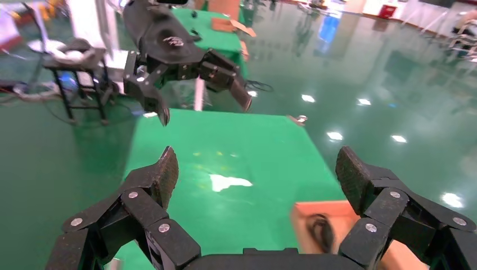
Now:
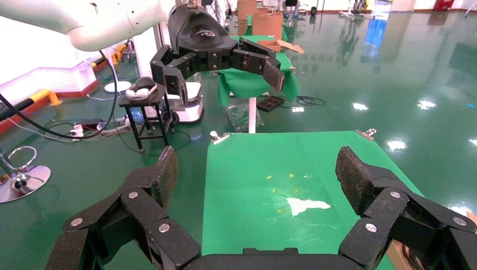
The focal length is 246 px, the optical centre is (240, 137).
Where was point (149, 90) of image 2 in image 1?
[82, 53]
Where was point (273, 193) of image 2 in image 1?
[198, 169]
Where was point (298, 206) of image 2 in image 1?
[220, 183]
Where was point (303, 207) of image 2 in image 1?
[227, 184]
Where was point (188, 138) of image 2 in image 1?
[129, 112]
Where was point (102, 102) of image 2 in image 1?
[24, 61]
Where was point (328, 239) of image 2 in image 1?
[243, 213]
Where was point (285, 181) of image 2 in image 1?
[212, 158]
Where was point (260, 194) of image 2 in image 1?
[184, 169]
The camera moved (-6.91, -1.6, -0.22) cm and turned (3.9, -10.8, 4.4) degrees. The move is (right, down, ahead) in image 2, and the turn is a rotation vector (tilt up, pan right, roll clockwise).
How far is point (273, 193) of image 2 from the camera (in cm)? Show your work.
In image 1: (198, 169)
Lens distortion: small
Without the rotation = (198, 169) rotated by (-3.9, 10.8, -4.4) degrees = (248, 187)
Parallax in x = 248 - 273 = -25 px
Pixels from centre = 248 - 240 = 8 px
Depth = (focal length * move right - pixels from centre * move ahead) / parallax = (246 * (-6.91) - 8 * (-0.22)) / (-25) = (-1699.86 - (-1.76)) / (-25) = -1698.1 / (-25) = 67.9 cm
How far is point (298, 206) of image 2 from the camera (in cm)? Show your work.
In image 1: (220, 183)
Lens distortion: small
Without the rotation = (220, 183) rotated by (-3.9, 10.8, -4.4) degrees = (271, 200)
Parallax in x = 271 - 298 = -27 px
Pixels from centre = 271 - 240 = 31 px
Depth = (focal length * move right - pixels from centre * move ahead) / parallax = (246 * (-6.91) - 31 * (-0.22)) / (-27) = (-1699.86 - (-6.82)) / (-27) = -1693.04 / (-27) = 62.7 cm
